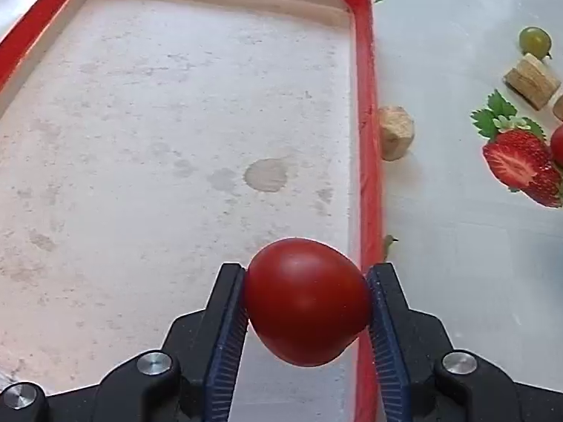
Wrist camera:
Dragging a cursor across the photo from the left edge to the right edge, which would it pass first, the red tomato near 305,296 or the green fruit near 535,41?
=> the red tomato
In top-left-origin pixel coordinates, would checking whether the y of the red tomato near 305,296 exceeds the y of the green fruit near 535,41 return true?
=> yes
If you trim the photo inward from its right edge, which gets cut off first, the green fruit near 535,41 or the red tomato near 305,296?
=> the green fruit
